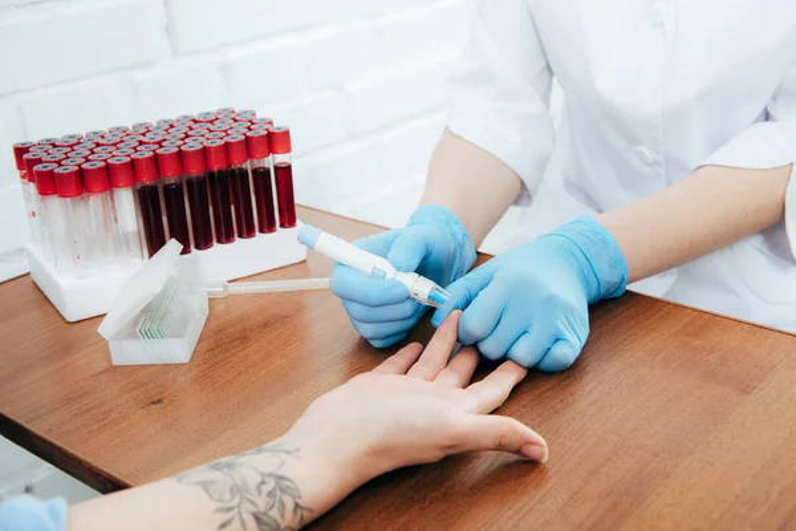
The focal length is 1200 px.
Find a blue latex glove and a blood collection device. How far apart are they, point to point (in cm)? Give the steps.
Blue latex glove: pixel (539, 296), depth: about 76.8 cm
Blood collection device: pixel (373, 266), depth: about 79.2 cm
Offset across the image: about 10.8 cm
Depth offset = 79.2 - 76.8 = 2.4 cm
Straight-line distance = sqrt(offset across the image^2 + depth offset^2) = sqrt(10.8^2 + 2.4^2) = 11.1 cm
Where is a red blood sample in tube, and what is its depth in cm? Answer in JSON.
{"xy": [198, 195], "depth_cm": 86.0}
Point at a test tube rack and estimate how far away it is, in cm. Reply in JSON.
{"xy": [187, 266], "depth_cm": 86.8}
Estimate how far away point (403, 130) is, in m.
1.271
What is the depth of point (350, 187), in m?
1.216
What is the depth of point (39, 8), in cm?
91.6
